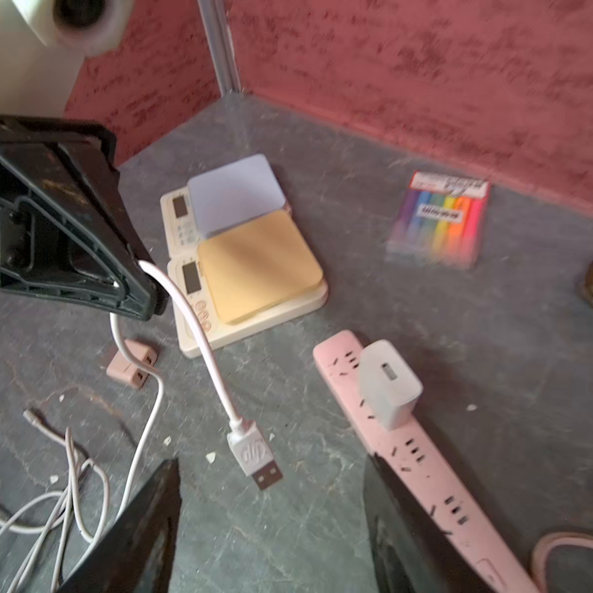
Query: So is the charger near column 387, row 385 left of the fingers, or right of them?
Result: That's right.
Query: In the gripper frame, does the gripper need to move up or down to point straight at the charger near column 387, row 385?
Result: The gripper should go down.
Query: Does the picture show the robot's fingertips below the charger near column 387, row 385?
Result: Yes.
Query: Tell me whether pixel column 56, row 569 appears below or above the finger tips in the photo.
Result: In the photo, pixel column 56, row 569 is below the finger tips.
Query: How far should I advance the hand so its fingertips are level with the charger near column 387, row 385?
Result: That'd be 12.3cm.
